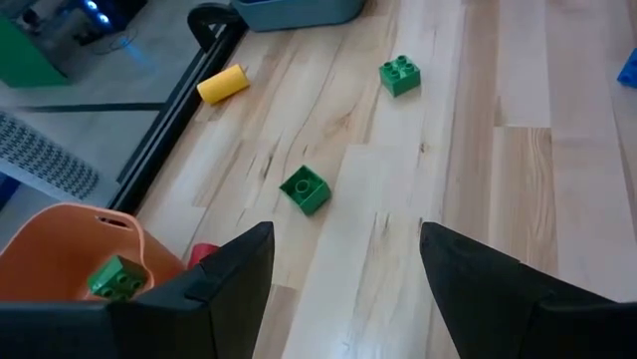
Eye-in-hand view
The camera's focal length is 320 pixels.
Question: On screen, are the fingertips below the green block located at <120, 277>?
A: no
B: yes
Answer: A: no

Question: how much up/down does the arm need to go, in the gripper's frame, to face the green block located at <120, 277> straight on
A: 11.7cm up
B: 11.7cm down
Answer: B: 11.7cm down

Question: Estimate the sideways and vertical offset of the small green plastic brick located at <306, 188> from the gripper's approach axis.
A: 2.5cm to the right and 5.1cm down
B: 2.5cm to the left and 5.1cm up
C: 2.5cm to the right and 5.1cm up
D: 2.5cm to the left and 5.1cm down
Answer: D: 2.5cm to the left and 5.1cm down

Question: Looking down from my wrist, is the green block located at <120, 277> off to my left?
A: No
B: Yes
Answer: B: Yes

